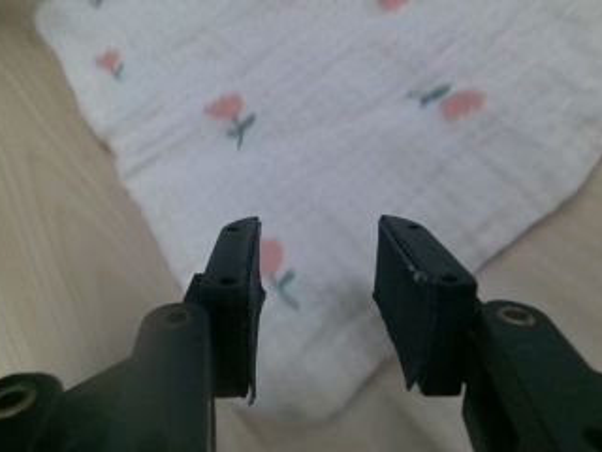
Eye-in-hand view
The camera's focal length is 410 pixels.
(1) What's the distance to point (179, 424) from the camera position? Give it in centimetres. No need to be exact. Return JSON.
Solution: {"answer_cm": 5}
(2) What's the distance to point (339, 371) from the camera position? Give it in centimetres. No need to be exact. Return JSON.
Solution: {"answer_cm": 13}
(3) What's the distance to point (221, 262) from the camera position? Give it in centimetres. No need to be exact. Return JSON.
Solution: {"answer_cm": 8}
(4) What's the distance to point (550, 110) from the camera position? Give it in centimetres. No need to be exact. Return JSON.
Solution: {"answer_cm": 16}
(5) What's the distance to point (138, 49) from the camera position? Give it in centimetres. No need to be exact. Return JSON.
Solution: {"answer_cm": 22}
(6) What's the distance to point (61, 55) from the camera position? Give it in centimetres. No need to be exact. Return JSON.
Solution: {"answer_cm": 23}
